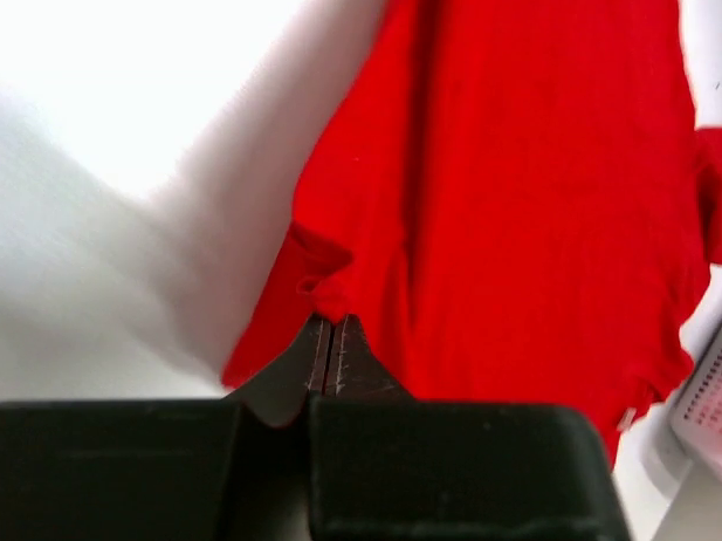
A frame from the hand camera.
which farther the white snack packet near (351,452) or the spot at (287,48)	not visible
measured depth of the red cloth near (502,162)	285 mm
